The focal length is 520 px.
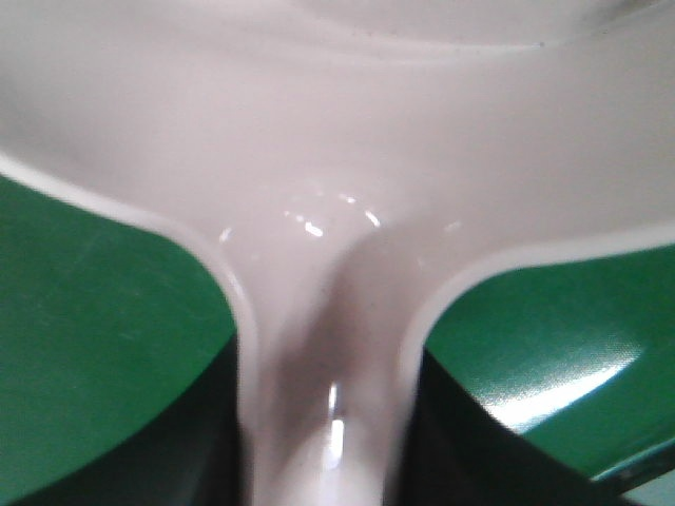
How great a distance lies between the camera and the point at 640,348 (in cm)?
18.8

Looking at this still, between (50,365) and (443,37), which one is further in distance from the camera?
(50,365)

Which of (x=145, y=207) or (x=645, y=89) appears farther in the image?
(x=145, y=207)

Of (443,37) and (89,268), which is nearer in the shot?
(443,37)

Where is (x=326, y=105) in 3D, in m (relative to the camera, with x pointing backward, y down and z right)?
(-0.138, -0.033, 0.001)

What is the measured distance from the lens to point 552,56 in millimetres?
136

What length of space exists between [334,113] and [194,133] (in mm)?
38

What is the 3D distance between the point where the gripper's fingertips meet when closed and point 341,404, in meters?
0.029

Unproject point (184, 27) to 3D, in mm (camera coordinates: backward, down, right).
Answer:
(-130, -50, -35)

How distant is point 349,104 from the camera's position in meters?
0.139

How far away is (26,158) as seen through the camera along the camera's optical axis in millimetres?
151

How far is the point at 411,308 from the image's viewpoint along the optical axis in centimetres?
13.2

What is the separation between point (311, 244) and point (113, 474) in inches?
2.69

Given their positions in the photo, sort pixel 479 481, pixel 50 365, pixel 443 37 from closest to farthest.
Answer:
pixel 479 481, pixel 443 37, pixel 50 365

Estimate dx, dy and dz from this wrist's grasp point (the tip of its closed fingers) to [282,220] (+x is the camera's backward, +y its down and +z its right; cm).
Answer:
(-1.4, -3.2, -1.1)

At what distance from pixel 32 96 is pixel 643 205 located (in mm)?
145

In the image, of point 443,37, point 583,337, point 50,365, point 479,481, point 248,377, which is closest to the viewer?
point 479,481

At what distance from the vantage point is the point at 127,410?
0.240 meters

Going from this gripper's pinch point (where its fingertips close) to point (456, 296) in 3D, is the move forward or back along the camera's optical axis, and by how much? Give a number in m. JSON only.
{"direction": "forward", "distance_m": 0.046}

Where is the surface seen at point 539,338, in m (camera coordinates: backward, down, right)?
(-0.190, 0.039, 0.078)

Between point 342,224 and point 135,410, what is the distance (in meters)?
0.170

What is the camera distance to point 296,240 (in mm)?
125

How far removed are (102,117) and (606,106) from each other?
12.0 cm

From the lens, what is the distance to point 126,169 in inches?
5.59

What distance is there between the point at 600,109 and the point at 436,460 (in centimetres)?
9.9

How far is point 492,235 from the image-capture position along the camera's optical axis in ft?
0.449

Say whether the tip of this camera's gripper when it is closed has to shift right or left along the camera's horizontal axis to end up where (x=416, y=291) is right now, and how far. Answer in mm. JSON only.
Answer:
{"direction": "right", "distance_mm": 23}
